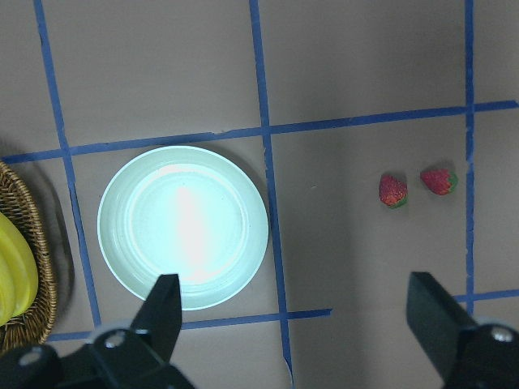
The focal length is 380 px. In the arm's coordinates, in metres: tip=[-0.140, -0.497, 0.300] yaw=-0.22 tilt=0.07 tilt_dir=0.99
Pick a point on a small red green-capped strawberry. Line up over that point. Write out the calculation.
Small red green-capped strawberry: at (392, 188)
Going straight down, the gripper lands at: (275, 189)
Error right in the picture ≈ 0.133 m
Error up in the picture ≈ 0.001 m
Picture right, in the arm's axes = (cos(yaw), sin(yaw)) = (cos(-0.22), sin(-0.22)) = (0.976, -0.218)
Picture up, in the arm's axes = (-sin(yaw), cos(yaw)) = (0.218, 0.976)
Move = error right × picture right + error up × picture up = 0.133 × (0.976, -0.218) + 0.001 × (0.218, 0.976) = (0.130, -0.028) m
Goal = tip + move = (-0.140, -0.497) + (0.130, -0.028) = (-0.010, -0.525) m
Length of the move = √(0.130² + (-0.028)²) = 0.133 m
Already lined up (within 0.02 m)? 0.133 ≥ 0.02, so no
